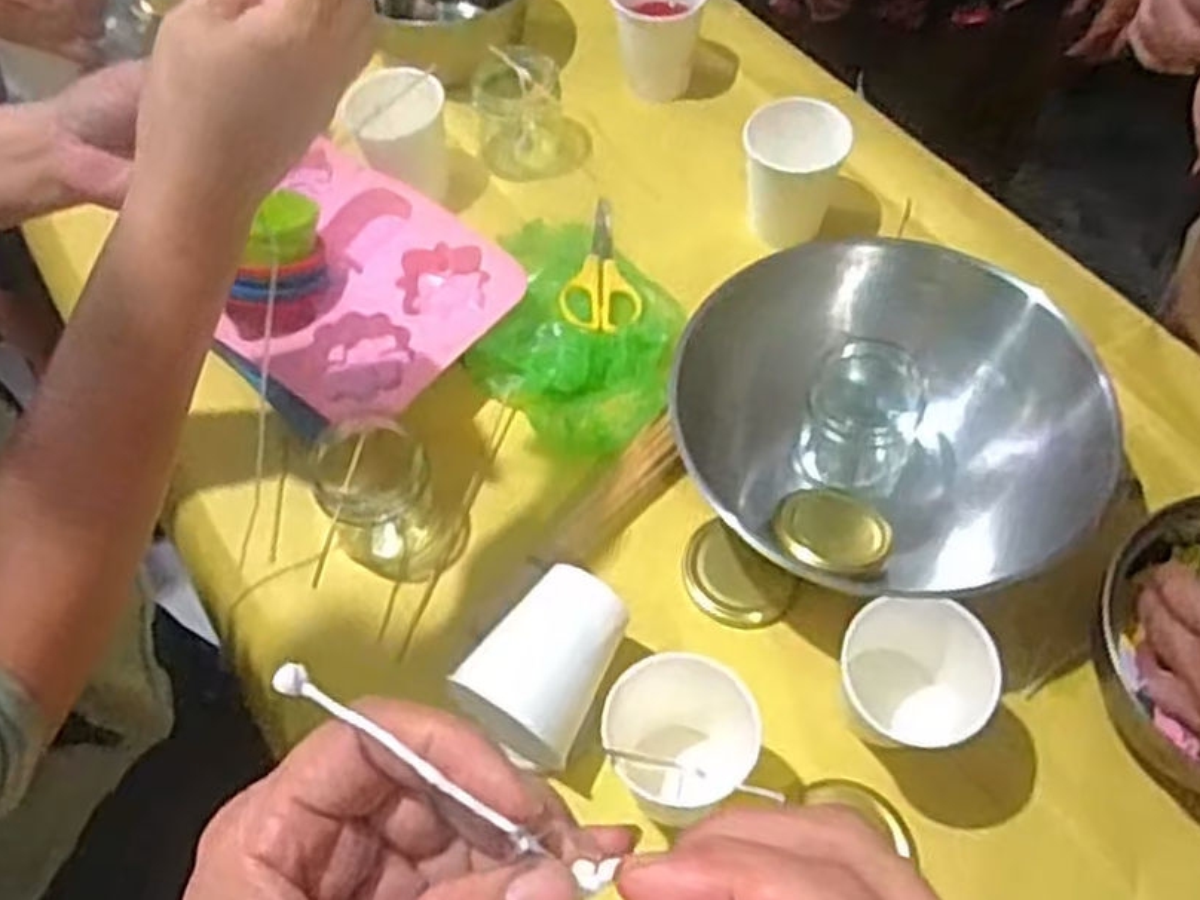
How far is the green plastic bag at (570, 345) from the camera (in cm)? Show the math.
Edge pixels: (502, 239), (666, 384)
True size across the view ≈ 14.6 cm
Apparent size = √((666 − 502)² + (384 − 239)²) = 219 px
Focal length ≈ 1060 px
Depth = focal length × true size / apparent size = 1060 × 14.6 / 219 = 70.7 cm
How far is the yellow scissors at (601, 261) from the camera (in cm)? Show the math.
Edge pixels: (598, 200), (638, 321)
True size across the view ≈ 9.0 cm
Apparent size = √((638 − 598)² + (321 − 200)²) = 127 px
Depth = focal length × true size / apparent size = 1060 × 9.0 / 127 = 75.1 cm
